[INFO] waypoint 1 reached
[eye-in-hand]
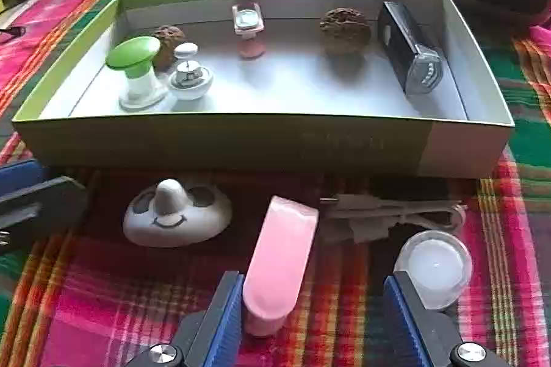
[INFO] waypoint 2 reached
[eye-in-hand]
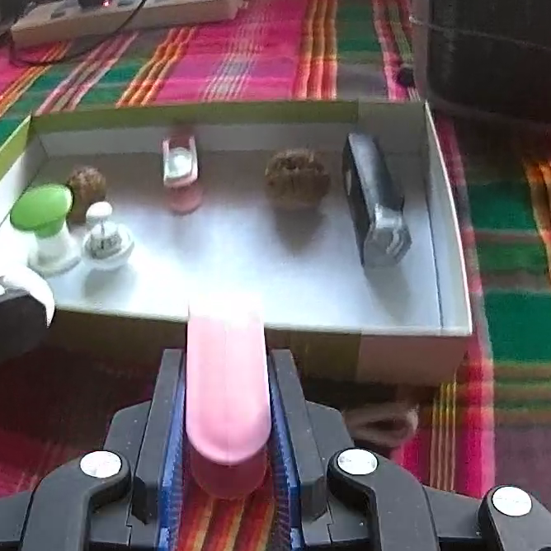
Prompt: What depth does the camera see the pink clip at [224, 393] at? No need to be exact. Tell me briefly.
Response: 10 centimeters.

